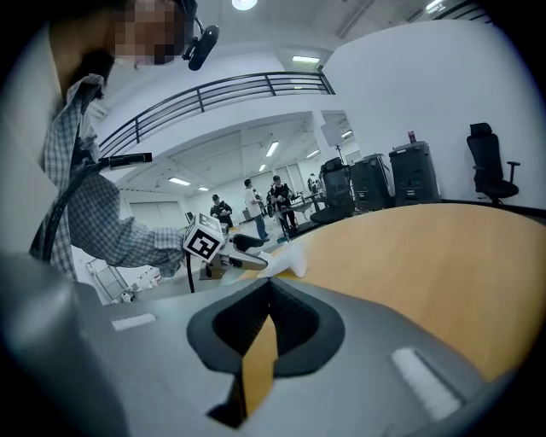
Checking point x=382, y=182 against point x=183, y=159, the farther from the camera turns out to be point x=183, y=159.
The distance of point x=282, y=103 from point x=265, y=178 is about 2.9 m.
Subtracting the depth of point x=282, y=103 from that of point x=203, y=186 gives 2.3 m.
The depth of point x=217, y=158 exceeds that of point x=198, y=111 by 1.4 m.
